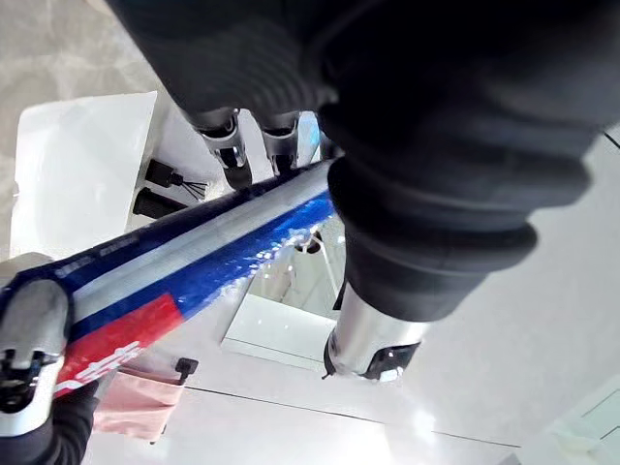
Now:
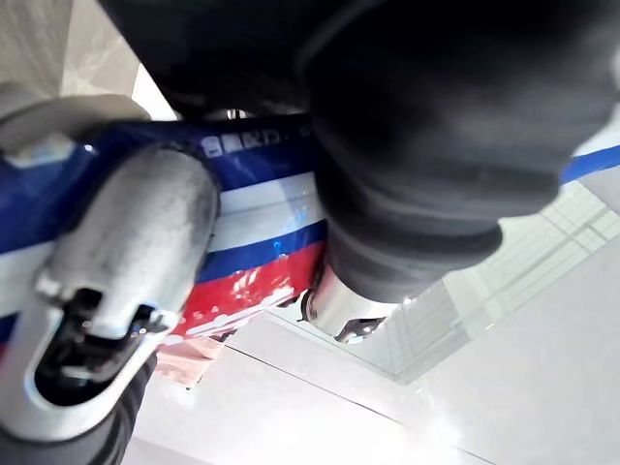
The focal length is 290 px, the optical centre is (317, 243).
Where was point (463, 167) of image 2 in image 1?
moved
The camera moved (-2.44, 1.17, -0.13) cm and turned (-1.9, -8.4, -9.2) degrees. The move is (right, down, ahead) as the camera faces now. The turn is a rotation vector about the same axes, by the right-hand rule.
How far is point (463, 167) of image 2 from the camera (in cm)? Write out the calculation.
In image 1: it moved, so can't triangulate
Depth ≈ 5.8 cm
